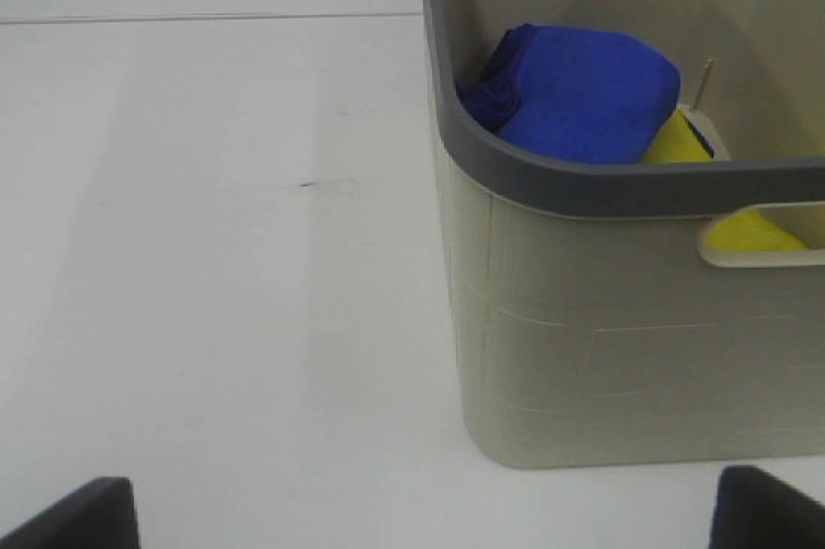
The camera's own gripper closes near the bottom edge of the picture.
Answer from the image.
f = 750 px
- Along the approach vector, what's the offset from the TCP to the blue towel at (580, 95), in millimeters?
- Moving straight along its axis, the tool tip reaches the level of the blue towel at (580, 95) after 356 mm.
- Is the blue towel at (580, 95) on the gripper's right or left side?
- With the gripper as reference, the blue towel at (580, 95) sits to the right.
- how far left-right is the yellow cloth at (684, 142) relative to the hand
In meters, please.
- To be in line with the yellow cloth at (684, 142), the fingertips should slide 0.180 m right.
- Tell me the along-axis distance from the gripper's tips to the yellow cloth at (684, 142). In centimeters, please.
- The approach depth from the fingertips to the yellow cloth at (684, 142) is about 39.9 cm.
